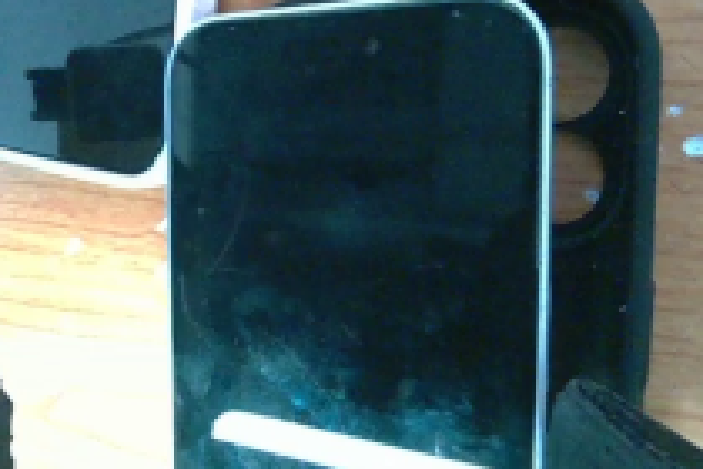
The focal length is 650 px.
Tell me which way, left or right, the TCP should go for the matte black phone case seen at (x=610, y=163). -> right
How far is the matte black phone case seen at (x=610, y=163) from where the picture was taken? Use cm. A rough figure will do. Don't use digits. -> eleven centimetres
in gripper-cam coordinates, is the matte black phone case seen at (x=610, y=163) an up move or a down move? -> up
